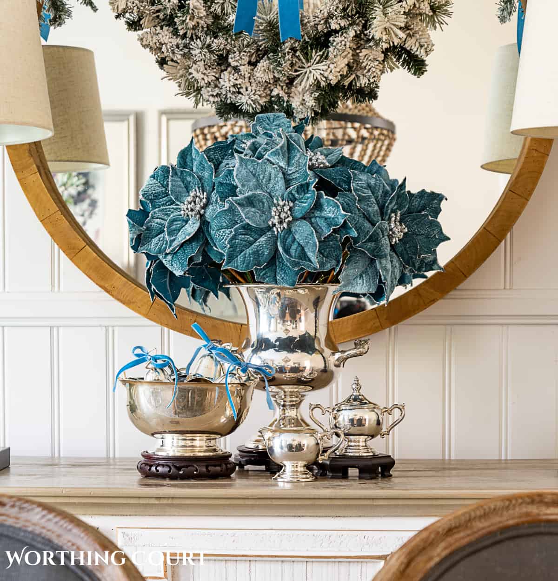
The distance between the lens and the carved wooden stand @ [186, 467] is 1.9 m.
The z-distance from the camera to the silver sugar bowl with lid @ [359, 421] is 2.0 m.
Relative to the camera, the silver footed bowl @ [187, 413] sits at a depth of 1.9 m.
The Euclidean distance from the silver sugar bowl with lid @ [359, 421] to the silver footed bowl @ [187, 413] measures 0.3 m.
